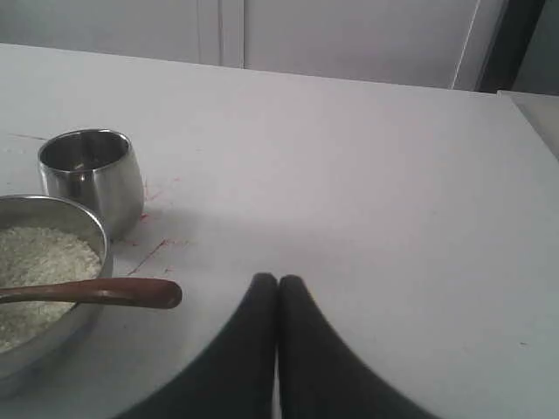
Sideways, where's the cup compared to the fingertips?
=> 14.1 centimeters left
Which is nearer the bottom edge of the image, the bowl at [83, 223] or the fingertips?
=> the fingertips
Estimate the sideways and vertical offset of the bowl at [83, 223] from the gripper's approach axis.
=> 13.4 centimeters left, then 5.6 centimeters down
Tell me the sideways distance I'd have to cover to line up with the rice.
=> 16.1 centimeters left
